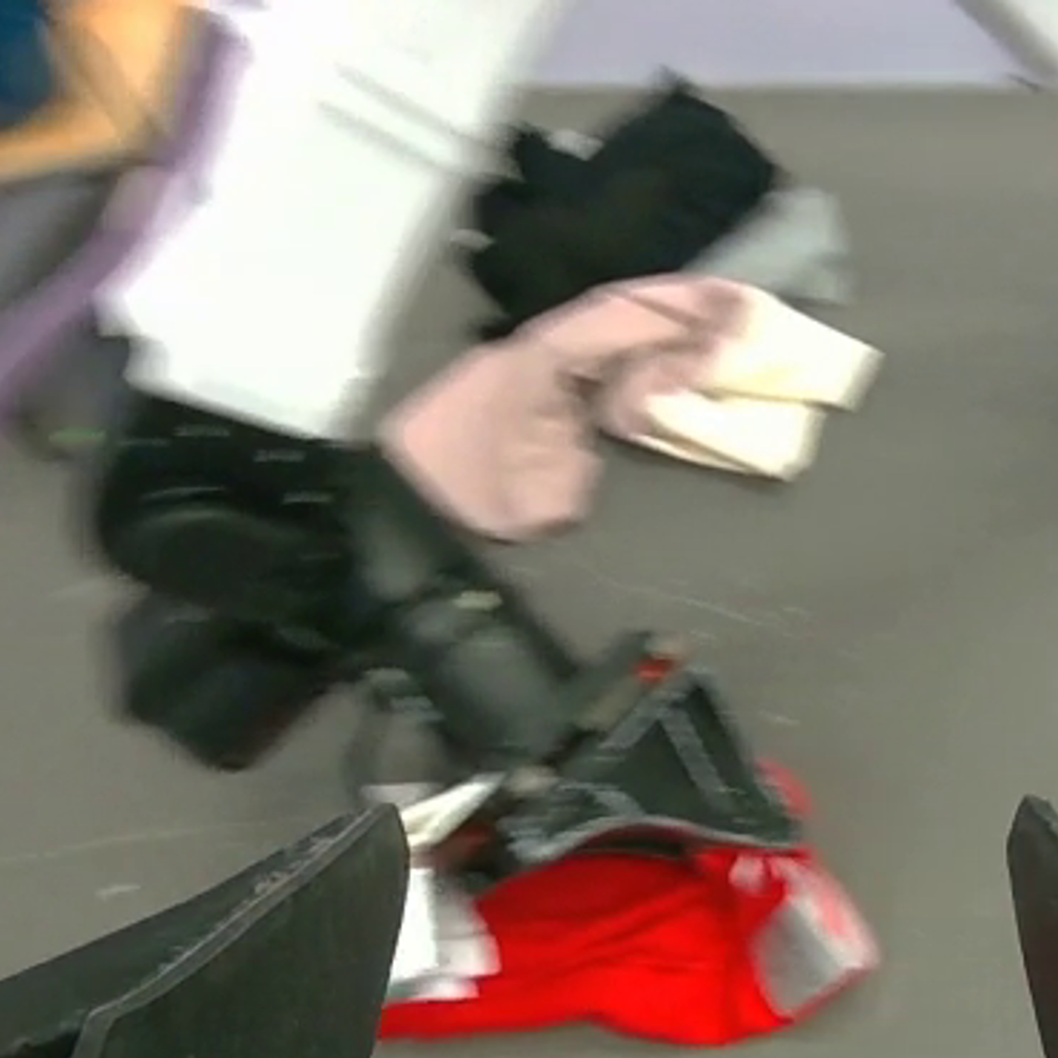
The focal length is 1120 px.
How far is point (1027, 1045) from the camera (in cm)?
39.2
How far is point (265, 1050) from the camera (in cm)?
10.3
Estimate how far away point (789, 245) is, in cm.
61.7
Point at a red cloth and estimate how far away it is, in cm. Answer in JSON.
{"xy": [715, 947], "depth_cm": 41.5}
